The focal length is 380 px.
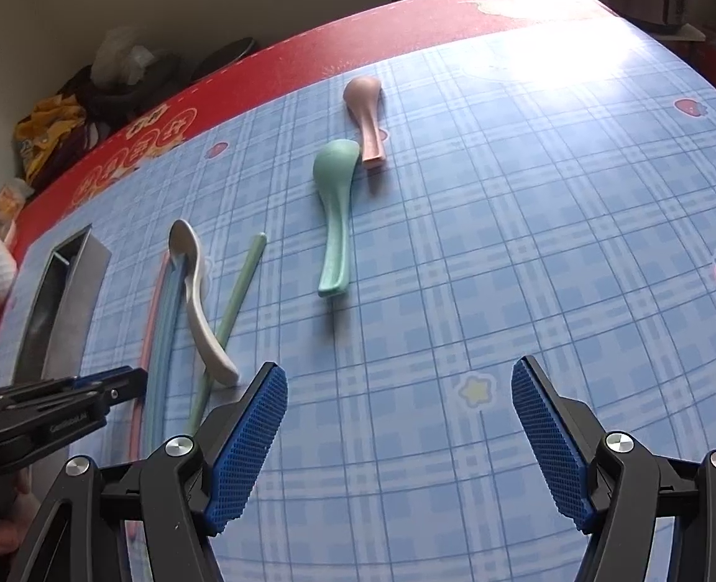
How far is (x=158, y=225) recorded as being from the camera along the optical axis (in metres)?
0.334

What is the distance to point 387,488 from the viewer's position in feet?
0.517

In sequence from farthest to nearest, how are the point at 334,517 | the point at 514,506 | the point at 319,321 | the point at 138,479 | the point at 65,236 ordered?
1. the point at 65,236
2. the point at 319,321
3. the point at 334,517
4. the point at 514,506
5. the point at 138,479

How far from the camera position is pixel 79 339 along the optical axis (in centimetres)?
28.6

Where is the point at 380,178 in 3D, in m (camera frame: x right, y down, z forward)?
(0.015, -0.077, 0.255)

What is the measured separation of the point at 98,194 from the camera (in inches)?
17.97

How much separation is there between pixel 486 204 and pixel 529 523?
0.173m

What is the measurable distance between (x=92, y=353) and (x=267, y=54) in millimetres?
457

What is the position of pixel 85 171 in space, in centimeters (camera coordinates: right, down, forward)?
(-51.2, -20.9, 55.4)

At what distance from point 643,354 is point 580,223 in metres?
0.082

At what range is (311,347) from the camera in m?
0.208

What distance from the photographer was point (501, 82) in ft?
0.880

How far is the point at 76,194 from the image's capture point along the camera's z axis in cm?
51.2

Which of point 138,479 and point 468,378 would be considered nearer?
point 138,479

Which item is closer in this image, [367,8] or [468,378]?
[468,378]

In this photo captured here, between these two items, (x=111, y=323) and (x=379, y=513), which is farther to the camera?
(x=111, y=323)

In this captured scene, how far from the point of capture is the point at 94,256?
1.051ft

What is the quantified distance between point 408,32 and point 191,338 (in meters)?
0.393

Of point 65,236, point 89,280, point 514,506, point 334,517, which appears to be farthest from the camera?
point 65,236

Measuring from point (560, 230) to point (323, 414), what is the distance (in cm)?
16.0

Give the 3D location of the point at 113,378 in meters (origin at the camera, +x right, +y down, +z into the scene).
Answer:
(-0.159, 0.058, 0.208)

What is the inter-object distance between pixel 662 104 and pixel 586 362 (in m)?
0.227

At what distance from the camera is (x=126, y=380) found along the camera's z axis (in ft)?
0.706
